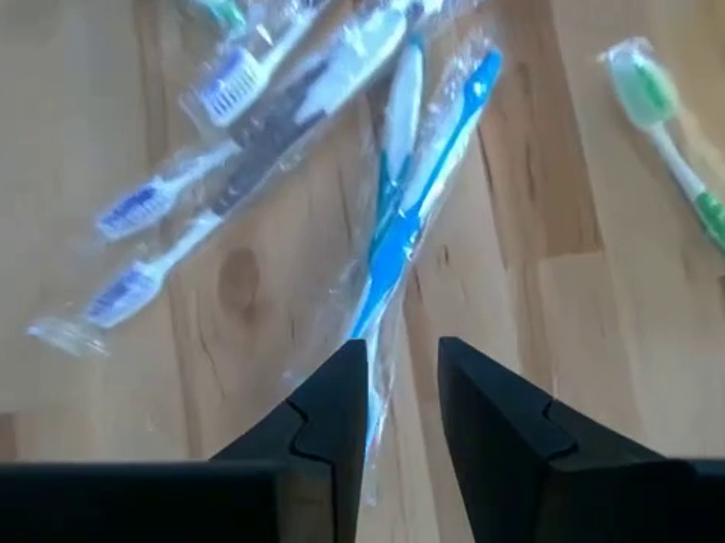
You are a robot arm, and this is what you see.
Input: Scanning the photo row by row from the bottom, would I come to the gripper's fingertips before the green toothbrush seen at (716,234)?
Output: yes
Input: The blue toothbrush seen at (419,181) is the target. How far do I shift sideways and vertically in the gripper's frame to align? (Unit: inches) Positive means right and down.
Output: 0.5, -0.8
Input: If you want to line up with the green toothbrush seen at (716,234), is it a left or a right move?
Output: right
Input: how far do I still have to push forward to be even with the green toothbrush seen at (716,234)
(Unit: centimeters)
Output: 9.3
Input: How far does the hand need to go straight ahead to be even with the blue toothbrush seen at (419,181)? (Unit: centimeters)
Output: 9.9
